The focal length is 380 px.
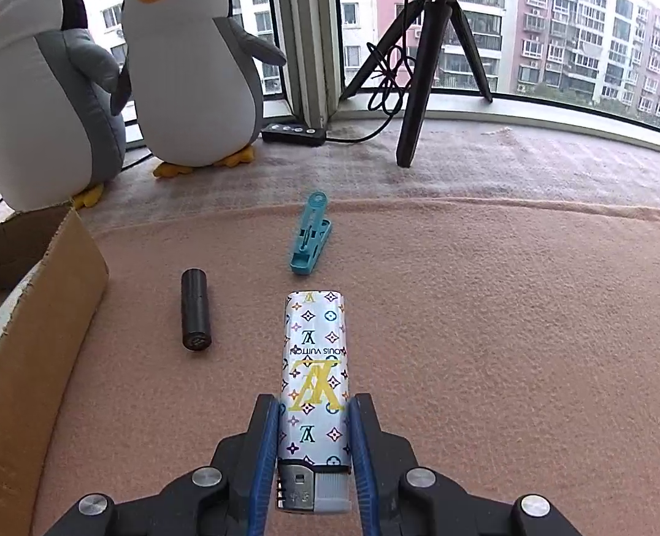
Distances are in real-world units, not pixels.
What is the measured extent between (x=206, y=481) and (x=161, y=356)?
0.473 feet

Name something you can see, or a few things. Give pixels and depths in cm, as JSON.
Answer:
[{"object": "patterned lighter", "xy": [314, 373], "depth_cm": 11.8}, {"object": "teal clothes peg", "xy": [310, 235], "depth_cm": 23.9}, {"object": "pink felt mat", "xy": [526, 342], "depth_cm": 19.1}, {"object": "black tripod", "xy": [425, 54], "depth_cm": 28.9}, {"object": "shallow cardboard box", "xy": [23, 311], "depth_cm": 14.3}, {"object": "black cylinder", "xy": [195, 310], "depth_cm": 20.3}]

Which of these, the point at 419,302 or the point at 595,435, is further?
the point at 419,302

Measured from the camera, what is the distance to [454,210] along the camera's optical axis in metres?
0.280

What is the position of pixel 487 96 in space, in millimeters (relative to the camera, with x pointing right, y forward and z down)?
(199, 415, -220)

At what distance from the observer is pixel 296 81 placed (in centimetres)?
38.0

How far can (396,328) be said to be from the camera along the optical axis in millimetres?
204

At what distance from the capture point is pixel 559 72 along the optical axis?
0.400m

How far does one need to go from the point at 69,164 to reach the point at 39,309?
0.227 metres

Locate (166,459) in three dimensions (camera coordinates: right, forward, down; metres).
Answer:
(-0.078, 0.153, 0.090)

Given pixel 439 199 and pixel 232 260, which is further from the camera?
pixel 439 199

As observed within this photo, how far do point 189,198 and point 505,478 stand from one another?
0.315 m

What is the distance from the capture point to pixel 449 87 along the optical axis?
42.4 centimetres

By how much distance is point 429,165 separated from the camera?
33.8 centimetres

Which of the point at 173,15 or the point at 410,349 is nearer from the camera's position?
the point at 410,349

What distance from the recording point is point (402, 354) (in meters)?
0.192

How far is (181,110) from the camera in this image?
0.306 metres

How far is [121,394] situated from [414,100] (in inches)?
12.53
